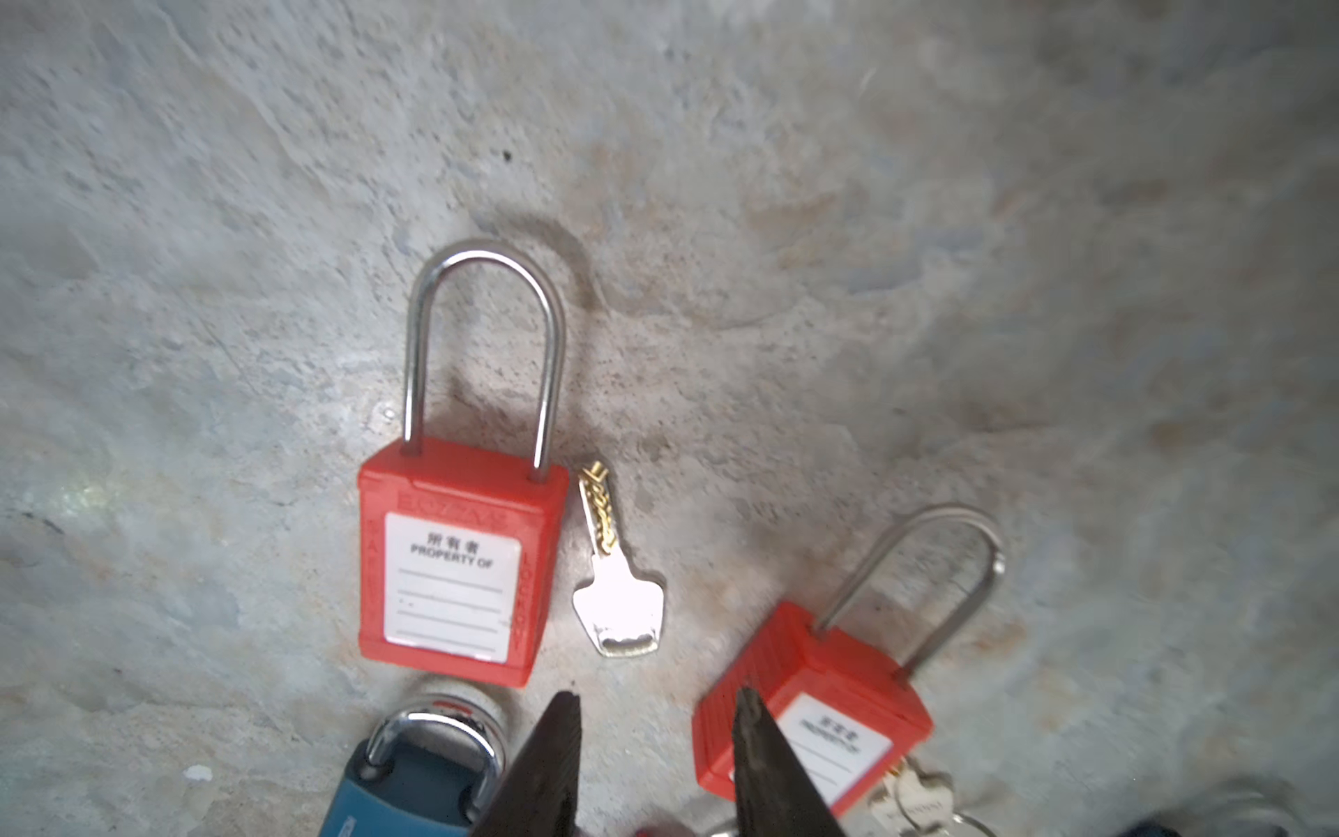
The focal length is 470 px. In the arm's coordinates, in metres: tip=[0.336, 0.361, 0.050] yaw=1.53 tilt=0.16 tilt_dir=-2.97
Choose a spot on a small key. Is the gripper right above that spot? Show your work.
Small key: at (621, 602)
Going straight down, the gripper lands at: (643, 615)
Offset right in the picture ≈ -0.006 m
Offset up in the picture ≈ 0.004 m
Picture right, in the arm's axes = (cos(yaw), sin(yaw)) = (cos(1.53), sin(1.53)) = (0.041, 0.999)
Picture up, in the arm's axes = (-sin(yaw), cos(yaw)) = (-0.999, 0.041)
Move = offset right · picture right + offset up · picture up = -0.006 · (0.041, 0.999) + 0.004 · (-0.999, 0.041) = (-0.004, -0.006) m
Target = tip + move = (0.336, 0.361) + (-0.004, -0.006) = (0.332, 0.355) m
Distance to move = √((-0.004)² + (-0.006)²) = 0.007 m
Lined up (within 0.02 m)? 0.007 < 0.02, so yes
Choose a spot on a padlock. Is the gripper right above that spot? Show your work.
Padlock: at (462, 510)
Going straight down, the gripper lands at: (643, 615)
Offset right in the picture ≈ -0.036 m
Offset up in the picture ≈ 0.038 m
Picture right, in the arm's axes = (cos(yaw), sin(yaw)) = (cos(1.53), sin(1.53)) = (0.041, 0.999)
Picture up, in the arm's axes = (-sin(yaw), cos(yaw)) = (-0.999, 0.041)
Move = offset right · picture right + offset up · picture up = -0.036 · (0.041, 0.999) + 0.038 · (-0.999, 0.041) = (-0.039, -0.034) m
Target = tip + move = (0.336, 0.361) + (-0.039, -0.034) = (0.297, 0.327) m
Distance to move = √((-0.039)² + (-0.034)²) = 0.052 m
Lined up (within 0.02 m)? 0.052 ≥ 0.02, so no
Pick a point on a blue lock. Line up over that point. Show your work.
Blue lock: at (420, 786)
Going straight down, the gripper lands at: (643, 615)
Offset right in the picture ≈ -0.063 m
Offset up in the picture ≈ -0.049 m
Picture right, in the arm's axes = (cos(yaw), sin(yaw)) = (cos(1.53), sin(1.53)) = (0.041, 0.999)
Picture up, in the arm's axes = (-sin(yaw), cos(yaw)) = (-0.999, 0.041)
Move = offset right · picture right + offset up · picture up = -0.063 · (0.041, 0.999) + (-0.049) · (-0.999, 0.041) = (0.046, -0.065) m
Target = tip + move = (0.336, 0.361) + (0.046, -0.065) = (0.382, 0.296) m
Distance to move = √(0.046² + (-0.065)²) = 0.080 m
Lined up before moving (within 0.02 m)? 0.080 ≥ 0.02, so no
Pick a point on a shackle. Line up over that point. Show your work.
Shackle: at (471, 251)
Going straight down, the gripper lands at: (643, 615)
Offset right in the picture ≈ -0.033 m
Offset up in the picture ≈ 0.084 m
Picture right, in the arm's axes = (cos(yaw), sin(yaw)) = (cos(1.53), sin(1.53)) = (0.041, 0.999)
Picture up, in the arm's axes = (-sin(yaw), cos(yaw)) = (-0.999, 0.041)
Move = offset right · picture right + offset up · picture up = -0.033 · (0.041, 0.999) + 0.084 · (-0.999, 0.041) = (-0.085, -0.030) m
Target = tip + move = (0.336, 0.361) + (-0.085, -0.030) = (0.251, 0.331) m
Distance to move = √((-0.085)² + (-0.030)²) = 0.090 m
Lined up before moving (within 0.02 m)? 0.090 ≥ 0.02, so no
